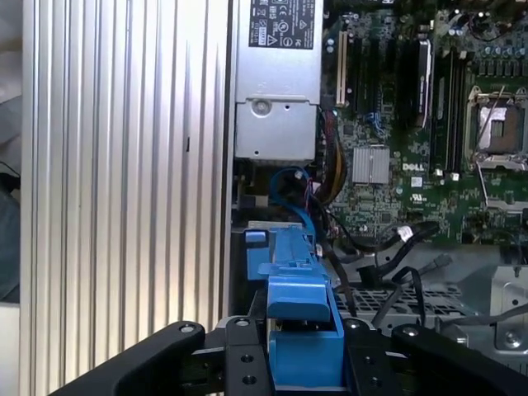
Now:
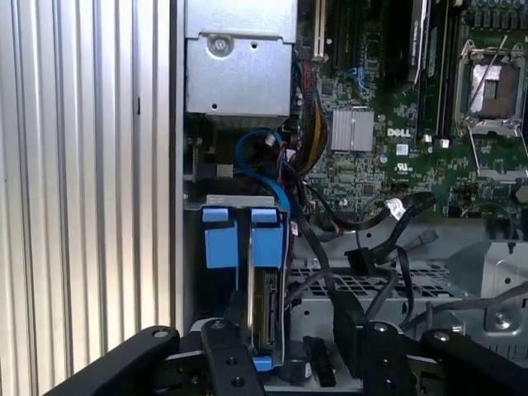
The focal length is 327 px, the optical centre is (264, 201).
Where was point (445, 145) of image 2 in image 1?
[456, 178]
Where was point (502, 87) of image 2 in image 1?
[508, 126]
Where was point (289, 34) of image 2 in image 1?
[315, 97]
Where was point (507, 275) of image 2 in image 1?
[514, 296]
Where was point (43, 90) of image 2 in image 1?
[113, 133]
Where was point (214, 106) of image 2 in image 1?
[256, 152]
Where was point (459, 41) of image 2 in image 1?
[466, 87]
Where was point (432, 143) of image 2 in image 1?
[443, 176]
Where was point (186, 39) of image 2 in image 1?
[236, 103]
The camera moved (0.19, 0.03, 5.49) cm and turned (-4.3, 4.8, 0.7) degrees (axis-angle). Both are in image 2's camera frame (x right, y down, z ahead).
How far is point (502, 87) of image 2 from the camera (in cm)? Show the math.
Same point in image 1: (508, 126)
Lens distortion: small
Without the rotation = (508, 126) rotated by (4.3, -4.8, -0.7) degrees = (471, 102)
Parallax in x = 471 - 502 = -31 px
Pixels from centre = 471 - 264 = 207 px
Depth = (focal length × move right - pixels from centre × move ahead) / parallax = (327 × 0.19 - 207 × 5.49) / (-31) = (62.13 - 1136.43) / (-31) = -1074.3 / (-31) = 34.7 cm
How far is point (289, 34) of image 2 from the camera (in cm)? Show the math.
Same point in image 1: (315, 97)
Lens distortion: small
Without the rotation = (315, 97) rotated by (4.3, -4.8, -0.7) degrees = (287, 70)
Parallax in y = 70 - 34 = 36 px
Pixels from centre = 70 - 201 = -131 px
Depth = (focal length × move down - pixels from centre × move ahead) / parallax = (327 × 0.03 - (-131) × 5.49) / 36 = (9.81 - (-719.19)) / 36 = 729 / 36 = 20.2 cm
